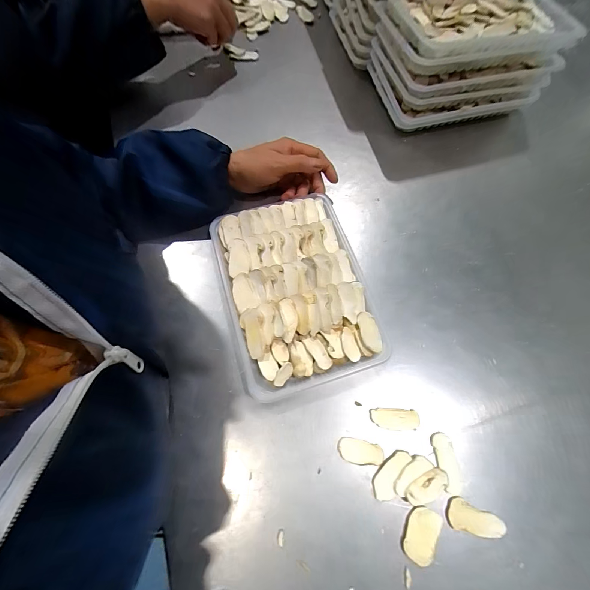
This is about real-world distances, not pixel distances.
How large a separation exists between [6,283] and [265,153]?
28.1 cm

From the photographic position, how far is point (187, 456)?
0.29 meters

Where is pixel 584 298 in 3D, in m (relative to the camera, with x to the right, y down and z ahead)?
(0.371, 0.005, 0.359)

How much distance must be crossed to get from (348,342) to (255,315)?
0.11 meters

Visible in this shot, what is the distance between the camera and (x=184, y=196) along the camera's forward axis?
34.4 centimetres

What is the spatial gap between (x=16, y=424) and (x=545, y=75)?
679mm

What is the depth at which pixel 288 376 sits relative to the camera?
303 mm

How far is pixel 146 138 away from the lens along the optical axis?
329mm

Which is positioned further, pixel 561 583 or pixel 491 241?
pixel 491 241

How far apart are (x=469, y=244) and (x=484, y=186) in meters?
0.10

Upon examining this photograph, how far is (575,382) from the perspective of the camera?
31.4cm

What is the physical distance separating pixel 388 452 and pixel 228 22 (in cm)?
63.6

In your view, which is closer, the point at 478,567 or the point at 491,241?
the point at 478,567

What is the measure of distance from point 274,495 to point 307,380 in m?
0.12

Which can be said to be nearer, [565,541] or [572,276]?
[565,541]

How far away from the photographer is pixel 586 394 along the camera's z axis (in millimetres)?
308

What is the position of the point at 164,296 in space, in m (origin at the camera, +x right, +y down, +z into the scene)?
(-0.161, 0.002, 0.345)

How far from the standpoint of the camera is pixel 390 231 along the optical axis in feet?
1.26

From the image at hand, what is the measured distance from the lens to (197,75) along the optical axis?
1.599 feet

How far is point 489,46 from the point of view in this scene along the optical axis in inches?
13.56

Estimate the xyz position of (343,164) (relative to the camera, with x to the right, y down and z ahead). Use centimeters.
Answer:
(7.5, -20.4, 43.8)
